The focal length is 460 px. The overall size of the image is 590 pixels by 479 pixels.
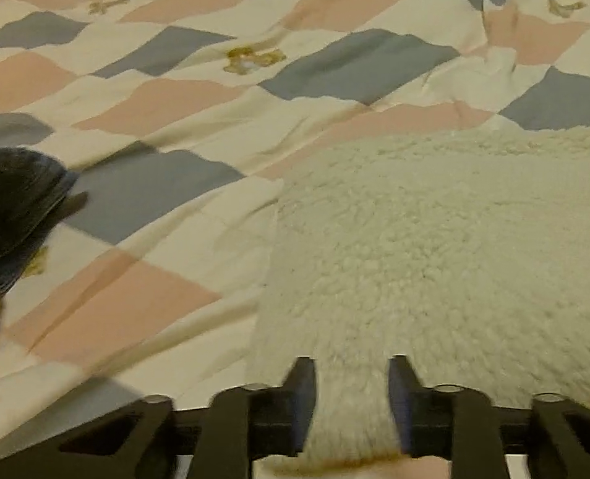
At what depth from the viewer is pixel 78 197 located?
0.430 m

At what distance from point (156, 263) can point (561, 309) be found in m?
0.305

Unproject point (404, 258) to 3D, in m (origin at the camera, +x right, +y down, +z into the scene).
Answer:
(0.066, 0.011, 0.277)

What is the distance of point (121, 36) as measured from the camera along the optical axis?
62.4cm

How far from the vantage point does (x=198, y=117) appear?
480mm

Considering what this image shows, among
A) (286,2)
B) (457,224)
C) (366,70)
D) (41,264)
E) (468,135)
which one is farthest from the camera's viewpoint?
(286,2)

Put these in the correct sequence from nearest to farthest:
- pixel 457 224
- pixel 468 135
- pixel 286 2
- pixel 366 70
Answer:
pixel 457 224 → pixel 468 135 → pixel 366 70 → pixel 286 2

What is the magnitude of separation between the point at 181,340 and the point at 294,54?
0.359m

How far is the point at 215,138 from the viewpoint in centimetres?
46.1

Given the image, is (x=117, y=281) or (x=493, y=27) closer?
(x=117, y=281)

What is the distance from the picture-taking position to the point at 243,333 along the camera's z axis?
0.336 metres

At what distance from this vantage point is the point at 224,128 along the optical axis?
1.541 feet

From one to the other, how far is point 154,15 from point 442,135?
1.715ft

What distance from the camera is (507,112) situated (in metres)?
0.398

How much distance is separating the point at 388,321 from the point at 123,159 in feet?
1.087

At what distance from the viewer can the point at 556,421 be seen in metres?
0.077

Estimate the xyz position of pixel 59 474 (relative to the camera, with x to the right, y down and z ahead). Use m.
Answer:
(-0.041, 0.038, 0.064)

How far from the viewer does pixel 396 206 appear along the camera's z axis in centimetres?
31.2

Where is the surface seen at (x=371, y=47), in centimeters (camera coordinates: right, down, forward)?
(8.2, -22.0, 49.7)

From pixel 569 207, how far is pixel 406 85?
0.808 ft

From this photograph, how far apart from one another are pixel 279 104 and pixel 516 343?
356mm

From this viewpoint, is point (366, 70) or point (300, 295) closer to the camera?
point (300, 295)

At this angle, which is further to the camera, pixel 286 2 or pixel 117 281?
pixel 286 2
